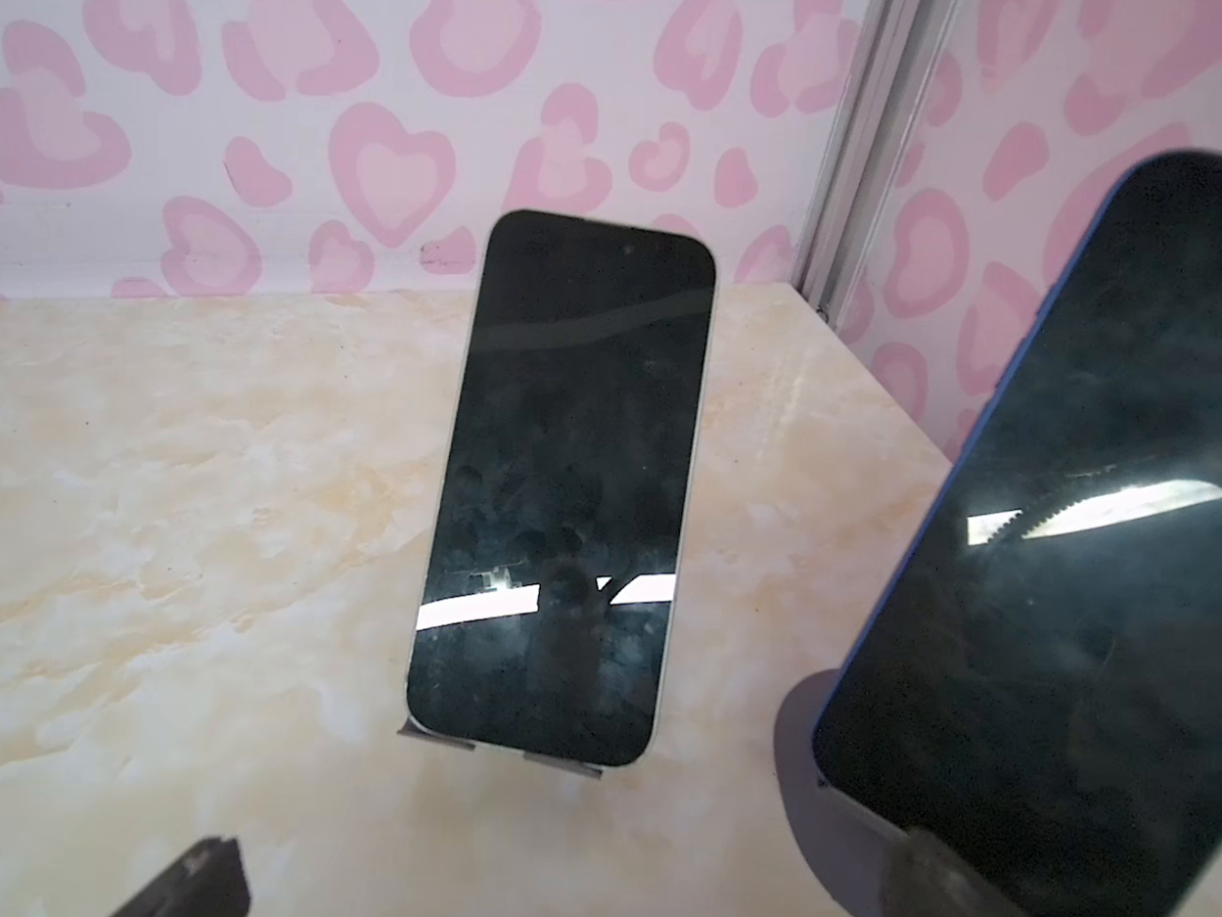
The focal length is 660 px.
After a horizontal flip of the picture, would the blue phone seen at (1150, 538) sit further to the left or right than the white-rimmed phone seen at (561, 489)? left
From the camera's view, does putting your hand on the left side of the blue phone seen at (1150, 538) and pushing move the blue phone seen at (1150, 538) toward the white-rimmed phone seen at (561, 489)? no
